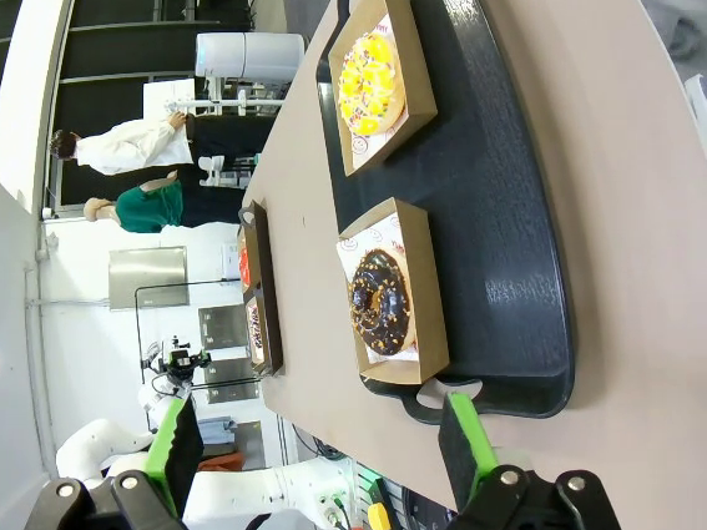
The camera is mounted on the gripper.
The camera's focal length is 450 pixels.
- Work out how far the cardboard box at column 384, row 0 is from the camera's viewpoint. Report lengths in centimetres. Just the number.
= 32
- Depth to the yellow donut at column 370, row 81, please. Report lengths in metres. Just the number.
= 0.35
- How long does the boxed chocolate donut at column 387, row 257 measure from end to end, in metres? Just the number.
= 0.15
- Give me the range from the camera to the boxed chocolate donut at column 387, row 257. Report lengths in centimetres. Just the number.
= 36
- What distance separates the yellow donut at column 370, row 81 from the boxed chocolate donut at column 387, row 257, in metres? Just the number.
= 0.15
